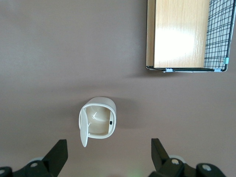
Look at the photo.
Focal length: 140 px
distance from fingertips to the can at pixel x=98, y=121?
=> 433 millimetres in a straight line.
